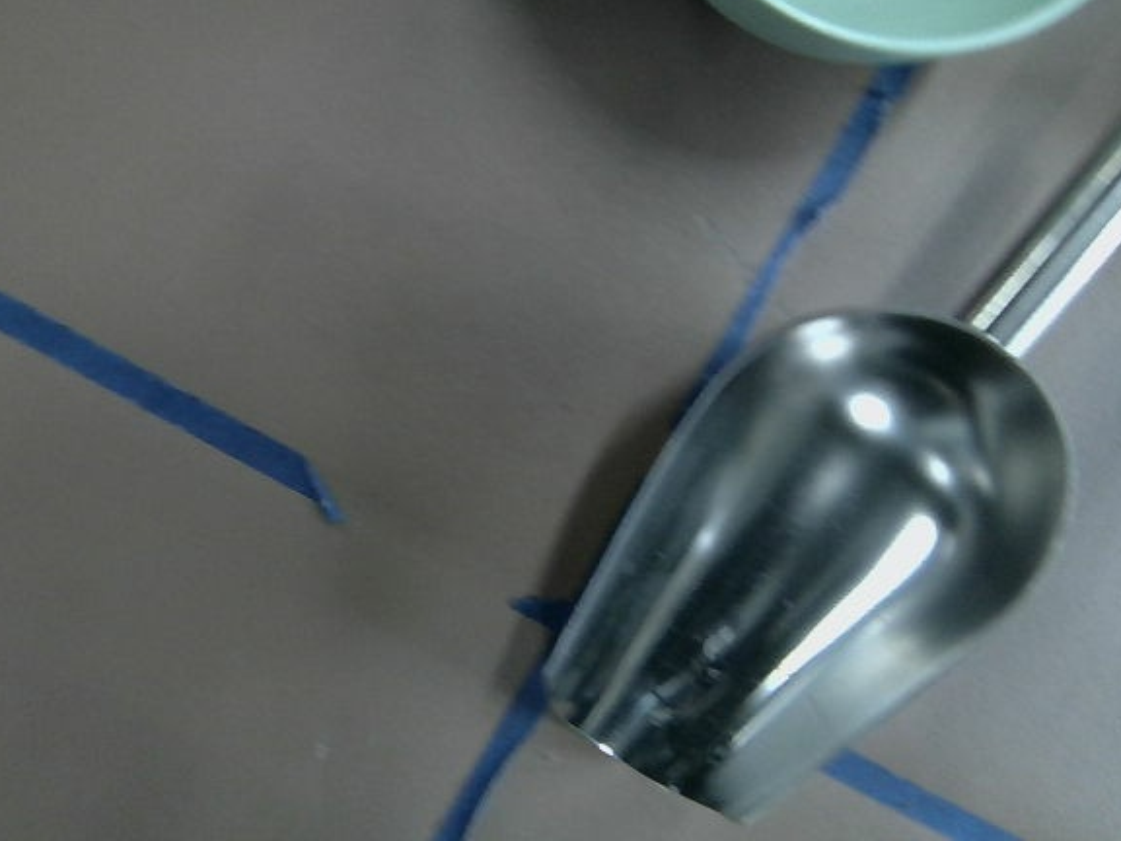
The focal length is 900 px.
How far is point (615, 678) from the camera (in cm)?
24.3
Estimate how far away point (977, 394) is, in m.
0.222
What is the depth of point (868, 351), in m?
0.225
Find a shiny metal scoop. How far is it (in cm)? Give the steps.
Position in the image: (818, 551)
Edges: (774, 335), (994, 618)
Size in the image = sqrt((994 - 774)^2 + (618 - 335)^2) = 358 px
Real size: about 9.0 cm
Distance from the camera = focal length * real size / size in the image = 900 * 9.0 / 358 = 22.6 cm
